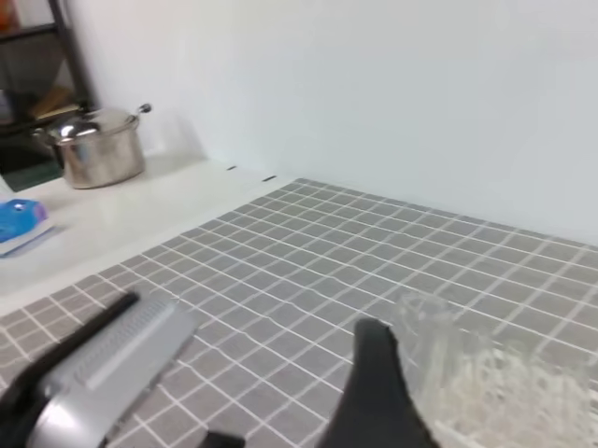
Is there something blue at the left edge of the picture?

Yes, part of a blue object shows at the left edge.

What's the camera depth reading for the spot at x=538, y=98? Tell me briefly.

Roughly 72.7 cm from the viewpoint.

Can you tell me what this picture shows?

It shows a grey tiled surface beside a white counter with a lidded pot on it, with dark and silver gripper parts and a blurry pale object in the foreground.

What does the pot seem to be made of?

It seems to be made of shiny metal, probably stainless steel.

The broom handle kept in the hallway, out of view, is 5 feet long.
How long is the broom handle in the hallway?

The broom handle is 5 feet long.

Which sits in front relative to the camera, the point at pixel x=495, y=383 or the spot at x=421, y=297? Tell me briefly.

The point at pixel x=495, y=383 sits closer.

how far behind the white counter at pixel x=141, y=215, depth-wise, is the steel pot at pixel x=94, y=150? Tell me briefly.

It's 20.1 cm farther away.

Give me the range from the camera to the spot at x=307, y=332. Tell me briefly.

I'd estimate 65.8 cm.

